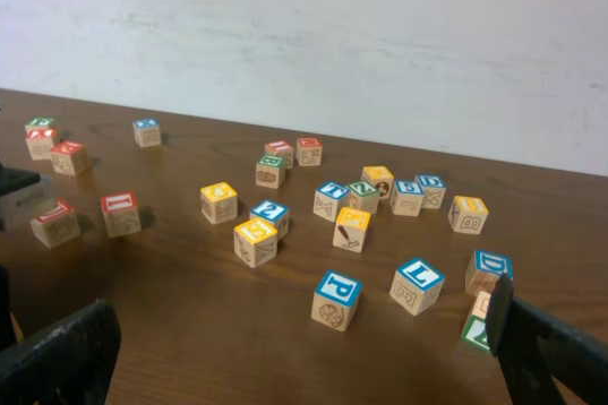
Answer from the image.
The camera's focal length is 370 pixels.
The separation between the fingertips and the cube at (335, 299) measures 19.1 cm.
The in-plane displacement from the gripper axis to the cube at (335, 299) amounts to 2.5 cm right and 11.4 cm down.
